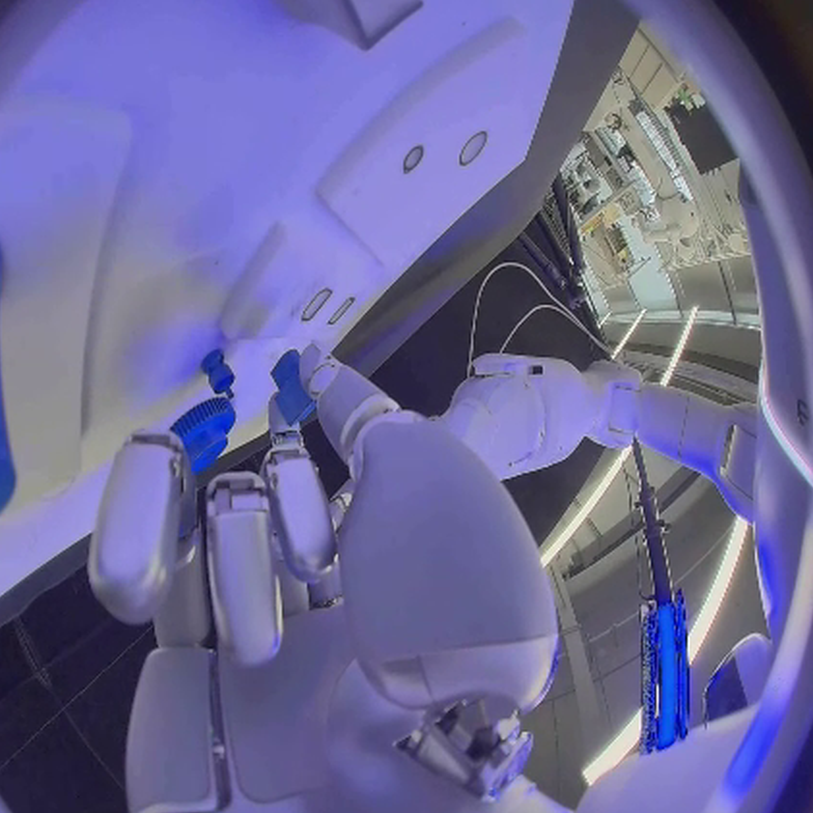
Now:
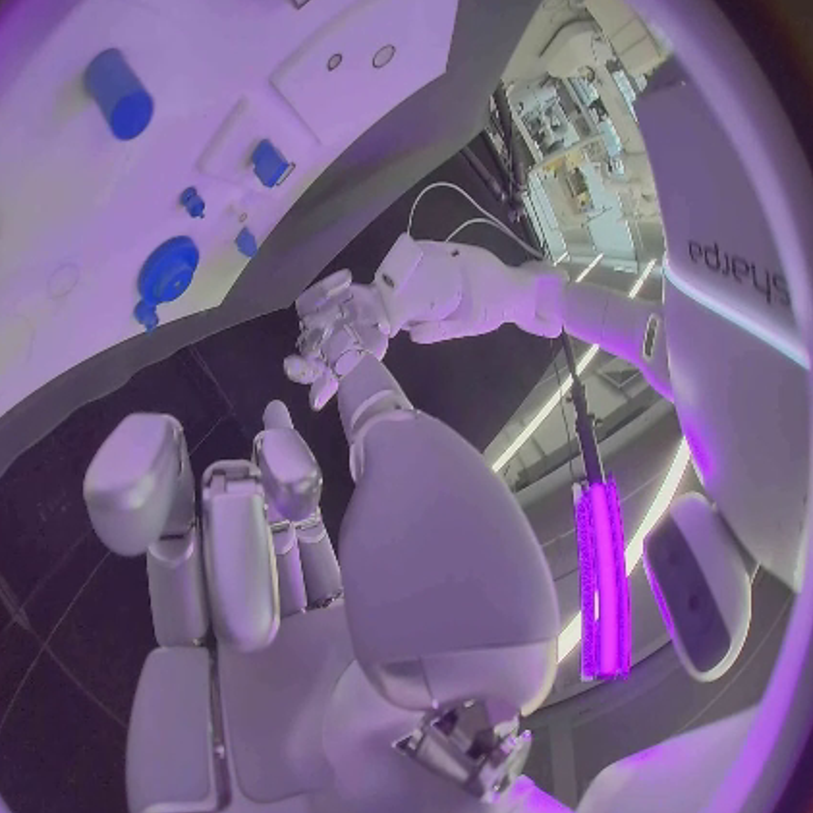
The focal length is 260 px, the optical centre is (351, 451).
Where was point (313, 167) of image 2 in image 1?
[373, 293]
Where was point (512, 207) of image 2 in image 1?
[573, 294]
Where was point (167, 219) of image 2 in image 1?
[187, 389]
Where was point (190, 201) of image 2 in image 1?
[216, 369]
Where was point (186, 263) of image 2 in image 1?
[219, 432]
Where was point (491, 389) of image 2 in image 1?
[548, 480]
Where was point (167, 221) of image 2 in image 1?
[187, 390]
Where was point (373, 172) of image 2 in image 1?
[436, 280]
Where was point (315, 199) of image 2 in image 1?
[373, 320]
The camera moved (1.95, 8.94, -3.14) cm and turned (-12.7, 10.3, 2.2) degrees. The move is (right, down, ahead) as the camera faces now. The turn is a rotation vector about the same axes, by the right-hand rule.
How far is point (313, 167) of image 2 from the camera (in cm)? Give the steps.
Same point in image 1: (373, 293)
Lens distortion: too large to triangulate
Depth ≈ 21.5 cm
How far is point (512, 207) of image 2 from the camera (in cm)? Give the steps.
Same point in image 1: (573, 294)
Lens distortion: too large to triangulate
Depth ≈ 50.3 cm
